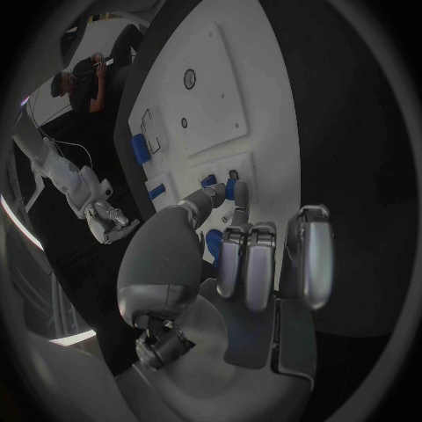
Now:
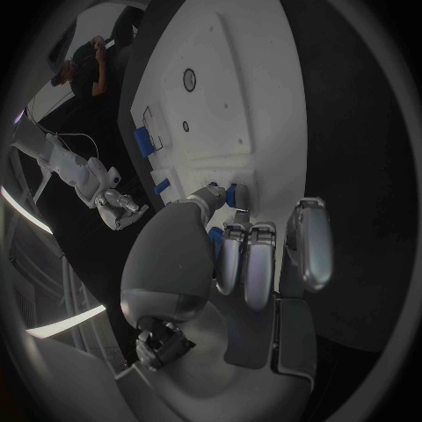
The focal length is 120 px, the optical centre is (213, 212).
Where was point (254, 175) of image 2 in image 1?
[251, 158]
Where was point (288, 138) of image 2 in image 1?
[279, 116]
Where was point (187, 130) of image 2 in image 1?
[185, 126]
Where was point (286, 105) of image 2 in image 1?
[274, 89]
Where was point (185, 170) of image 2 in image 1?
[182, 171]
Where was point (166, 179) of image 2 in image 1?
[161, 185]
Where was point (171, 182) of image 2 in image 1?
[167, 186]
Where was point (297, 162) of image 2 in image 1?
[289, 136]
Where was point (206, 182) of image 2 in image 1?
[203, 176]
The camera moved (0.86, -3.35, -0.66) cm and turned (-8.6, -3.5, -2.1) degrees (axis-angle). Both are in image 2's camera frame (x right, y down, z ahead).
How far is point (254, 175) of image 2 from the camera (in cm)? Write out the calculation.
Same point in image 1: (251, 158)
Lens distortion: too large to triangulate
Estimated depth ~ 11.9 cm
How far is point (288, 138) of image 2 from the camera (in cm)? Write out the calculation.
Same point in image 1: (279, 116)
Lens distortion: too large to triangulate
Estimated depth ~ 8.1 cm
